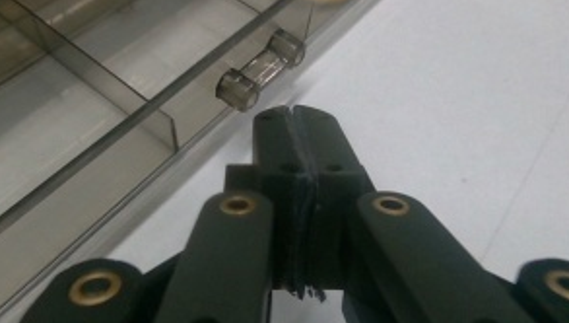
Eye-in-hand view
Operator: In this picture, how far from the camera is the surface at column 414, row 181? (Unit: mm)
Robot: The depth of the surface at column 414, row 181 is 138 millimetres.
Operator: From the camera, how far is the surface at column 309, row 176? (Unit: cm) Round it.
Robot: The surface at column 309, row 176 sits 8 centimetres from the camera.
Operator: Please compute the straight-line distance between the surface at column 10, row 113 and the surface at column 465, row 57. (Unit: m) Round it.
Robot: The straight-line distance between the surface at column 10, row 113 and the surface at column 465, row 57 is 0.17 metres.
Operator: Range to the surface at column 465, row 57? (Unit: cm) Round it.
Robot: The surface at column 465, row 57 lies at roughly 17 centimetres from the camera.
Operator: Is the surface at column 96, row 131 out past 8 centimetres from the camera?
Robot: yes
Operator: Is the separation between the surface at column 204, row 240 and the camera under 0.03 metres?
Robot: no
